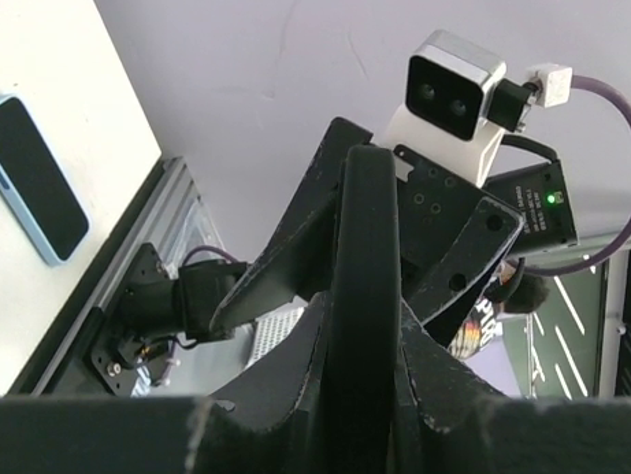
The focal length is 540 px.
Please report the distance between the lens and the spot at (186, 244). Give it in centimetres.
Approx. 81.8 cm.
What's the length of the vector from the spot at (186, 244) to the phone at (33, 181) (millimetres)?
Approx. 327 mm.
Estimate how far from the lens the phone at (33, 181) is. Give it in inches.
Approx. 19.8 in.
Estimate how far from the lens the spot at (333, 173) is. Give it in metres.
Approx. 0.271 m.
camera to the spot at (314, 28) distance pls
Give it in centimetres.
Approx. 73.4 cm.
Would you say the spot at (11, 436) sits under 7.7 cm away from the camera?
Yes.
